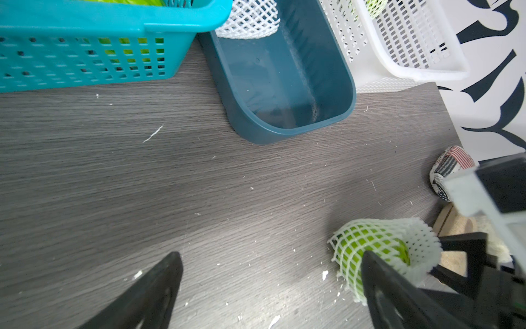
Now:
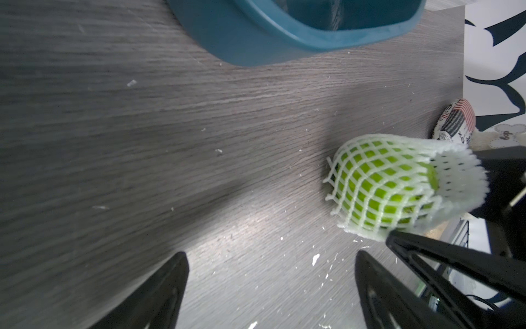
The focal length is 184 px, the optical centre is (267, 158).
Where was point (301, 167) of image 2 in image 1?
[304, 200]
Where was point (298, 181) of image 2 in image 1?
[303, 209]
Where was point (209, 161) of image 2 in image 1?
[246, 194]
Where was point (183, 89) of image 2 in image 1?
[235, 158]
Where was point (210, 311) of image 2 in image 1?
[248, 294]
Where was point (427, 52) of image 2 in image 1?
[403, 117]
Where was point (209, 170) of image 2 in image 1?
[247, 199]
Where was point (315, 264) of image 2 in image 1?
[327, 280]
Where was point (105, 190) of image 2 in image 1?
[200, 205]
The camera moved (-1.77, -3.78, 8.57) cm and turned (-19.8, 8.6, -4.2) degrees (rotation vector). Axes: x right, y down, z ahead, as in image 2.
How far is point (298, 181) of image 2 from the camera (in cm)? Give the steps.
Same point in image 1: (303, 209)
Lens distortion: small
Corrected for the turn = (303, 209) rotated by (19.8, -8.6, 4.2) degrees = (273, 145)
Parallax in y = 145 - 181 = -36 px
Pixels from centre = 145 - 158 = -13 px
Depth = (focal length * move down - pixels from centre * move ahead) / parallax = (184 * (-3.78) - (-13) * 8.57) / (-36) = (-695.52 - (-111.41)) / (-36) = -584.11 / (-36) = 16.2 cm
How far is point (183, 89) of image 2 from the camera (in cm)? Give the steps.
Same point in image 1: (235, 158)
Lens distortion: small
Corrected for the turn = (235, 158) rotated by (19.8, -8.6, 4.2) degrees = (205, 87)
Parallax in x = 205 - 183 = 22 px
Pixels from centre = 205 - 267 = -62 px
Depth = (focal length * move right - pixels from centre * move ahead) / parallax = (184 * (-1.77) - (-62) * 8.57) / 22 = (-325.68 - (-531.34)) / 22 = 205.66 / 22 = 9.3 cm
